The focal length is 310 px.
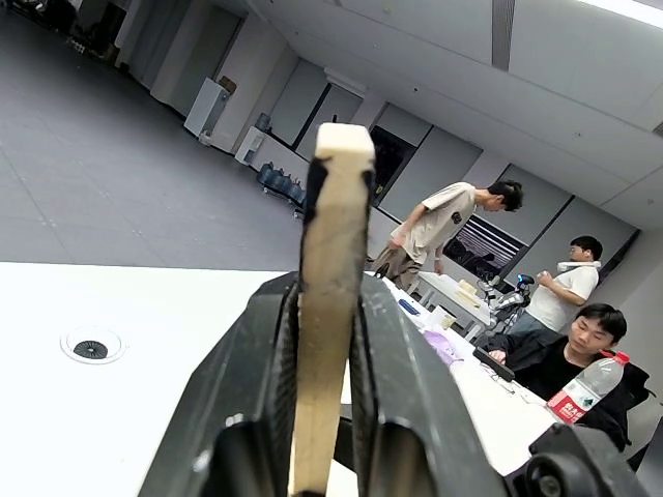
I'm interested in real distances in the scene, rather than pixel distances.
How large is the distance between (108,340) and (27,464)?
5.72 inches

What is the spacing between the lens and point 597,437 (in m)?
0.124

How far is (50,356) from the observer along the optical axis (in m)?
0.293

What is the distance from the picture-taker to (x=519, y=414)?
37.30 inches

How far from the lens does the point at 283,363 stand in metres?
0.063

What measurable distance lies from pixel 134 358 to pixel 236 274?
0.318 metres

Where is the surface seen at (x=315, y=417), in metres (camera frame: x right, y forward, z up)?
(-0.004, 0.087, -0.043)

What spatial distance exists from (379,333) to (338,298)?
1.2cm

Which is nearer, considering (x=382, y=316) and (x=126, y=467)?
(x=382, y=316)

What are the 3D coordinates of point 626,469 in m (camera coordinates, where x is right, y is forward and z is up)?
(0.109, 0.113, -0.076)

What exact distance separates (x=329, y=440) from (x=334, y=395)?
0.019m

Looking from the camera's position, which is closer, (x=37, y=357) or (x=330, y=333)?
(x=330, y=333)

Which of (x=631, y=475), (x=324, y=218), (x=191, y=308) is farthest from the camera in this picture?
(x=191, y=308)

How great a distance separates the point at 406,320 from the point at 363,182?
0.032 meters

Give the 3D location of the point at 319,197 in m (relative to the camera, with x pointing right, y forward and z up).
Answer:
(-0.002, 0.064, 0.014)

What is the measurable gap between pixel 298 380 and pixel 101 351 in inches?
13.61

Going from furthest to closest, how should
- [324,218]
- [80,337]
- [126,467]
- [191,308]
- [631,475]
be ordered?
[191,308] → [80,337] → [126,467] → [631,475] → [324,218]

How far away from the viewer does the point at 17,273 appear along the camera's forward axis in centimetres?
34.7

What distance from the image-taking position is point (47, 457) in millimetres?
228

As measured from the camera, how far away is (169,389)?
0.339 m

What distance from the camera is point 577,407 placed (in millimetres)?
991

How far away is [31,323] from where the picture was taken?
0.310m

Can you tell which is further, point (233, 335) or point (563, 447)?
point (563, 447)
